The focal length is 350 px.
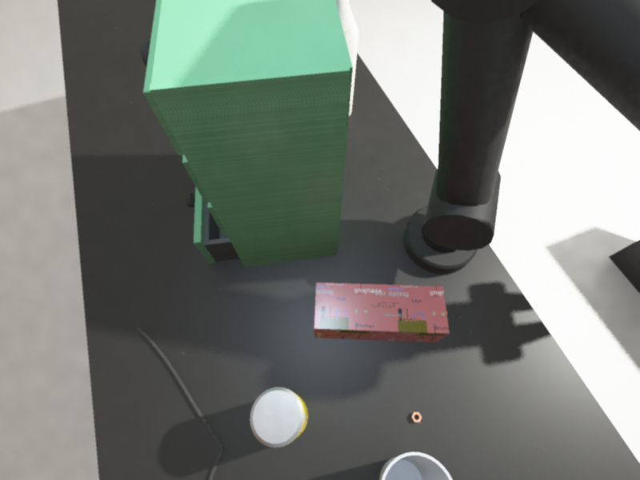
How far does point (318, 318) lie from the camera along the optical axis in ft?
1.737

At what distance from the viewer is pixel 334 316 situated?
53.1cm

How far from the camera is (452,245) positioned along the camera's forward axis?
1.805ft

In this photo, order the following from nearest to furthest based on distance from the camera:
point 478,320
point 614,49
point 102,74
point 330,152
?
point 614,49 < point 330,152 < point 478,320 < point 102,74

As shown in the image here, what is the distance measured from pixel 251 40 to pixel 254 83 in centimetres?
5.5

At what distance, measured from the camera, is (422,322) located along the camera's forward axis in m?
0.525

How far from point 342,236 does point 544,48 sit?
2415 mm

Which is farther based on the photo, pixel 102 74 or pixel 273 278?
pixel 102 74

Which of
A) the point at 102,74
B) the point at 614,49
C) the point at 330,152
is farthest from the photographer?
the point at 102,74

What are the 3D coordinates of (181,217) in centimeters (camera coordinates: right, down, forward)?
(-27.7, -4.6, 69.4)

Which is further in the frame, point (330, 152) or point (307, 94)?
point (330, 152)

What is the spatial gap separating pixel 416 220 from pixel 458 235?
130 mm

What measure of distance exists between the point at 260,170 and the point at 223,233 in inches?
7.05

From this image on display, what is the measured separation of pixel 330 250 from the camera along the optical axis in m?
0.628

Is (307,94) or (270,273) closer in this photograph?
(307,94)

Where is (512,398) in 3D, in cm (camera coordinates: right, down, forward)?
(29.9, 24.6, 54.0)

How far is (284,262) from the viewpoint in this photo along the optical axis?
648mm

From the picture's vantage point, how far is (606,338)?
140.5 centimetres

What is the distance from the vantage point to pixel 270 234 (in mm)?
546

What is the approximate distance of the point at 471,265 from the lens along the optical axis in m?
0.641

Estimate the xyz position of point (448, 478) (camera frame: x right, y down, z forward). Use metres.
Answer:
(0.153, 0.285, 0.414)

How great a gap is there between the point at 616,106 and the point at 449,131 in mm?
144

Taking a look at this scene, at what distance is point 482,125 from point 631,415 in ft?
5.063
